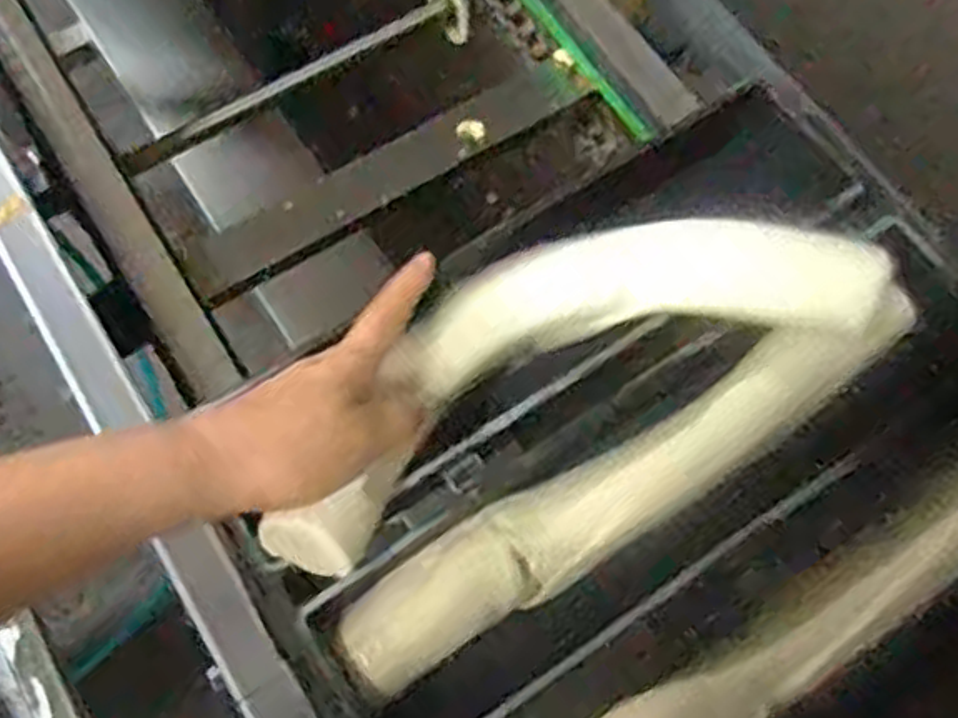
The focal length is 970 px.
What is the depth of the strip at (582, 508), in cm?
47.8
